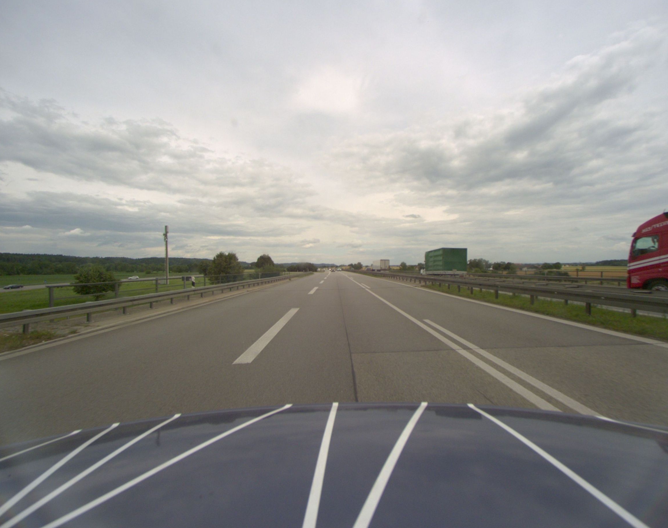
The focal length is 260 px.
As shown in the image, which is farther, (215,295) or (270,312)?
(215,295)

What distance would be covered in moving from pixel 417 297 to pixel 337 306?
464 cm

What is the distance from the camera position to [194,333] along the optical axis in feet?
23.4

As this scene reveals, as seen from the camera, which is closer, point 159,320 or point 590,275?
point 159,320

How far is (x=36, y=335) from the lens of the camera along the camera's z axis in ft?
21.9

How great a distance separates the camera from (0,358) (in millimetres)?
5303

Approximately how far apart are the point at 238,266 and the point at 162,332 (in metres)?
59.2

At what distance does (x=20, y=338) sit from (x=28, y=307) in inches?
3388

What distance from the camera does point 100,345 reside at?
20.6 feet

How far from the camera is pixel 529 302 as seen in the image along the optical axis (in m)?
10.2

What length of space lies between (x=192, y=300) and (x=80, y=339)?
23.3 feet

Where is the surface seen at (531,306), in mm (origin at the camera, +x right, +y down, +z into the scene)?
(6930, 1482, 9105)

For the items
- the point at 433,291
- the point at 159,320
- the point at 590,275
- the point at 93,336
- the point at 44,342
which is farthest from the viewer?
the point at 590,275

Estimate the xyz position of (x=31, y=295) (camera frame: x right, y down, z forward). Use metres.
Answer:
(-81.31, 8.66, 71.17)

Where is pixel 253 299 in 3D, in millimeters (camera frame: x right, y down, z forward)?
(-4623, 2026, 15163)

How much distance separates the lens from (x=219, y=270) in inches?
2511

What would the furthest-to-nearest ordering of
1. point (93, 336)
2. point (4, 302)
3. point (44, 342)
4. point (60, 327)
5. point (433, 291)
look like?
1. point (4, 302)
2. point (433, 291)
3. point (60, 327)
4. point (93, 336)
5. point (44, 342)

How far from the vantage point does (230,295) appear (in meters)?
16.5

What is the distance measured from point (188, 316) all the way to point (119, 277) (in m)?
73.5

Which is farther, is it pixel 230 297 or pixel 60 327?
pixel 230 297

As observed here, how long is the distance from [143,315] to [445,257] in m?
22.2

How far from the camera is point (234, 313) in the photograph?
33.5ft

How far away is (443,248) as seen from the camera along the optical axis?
24113mm
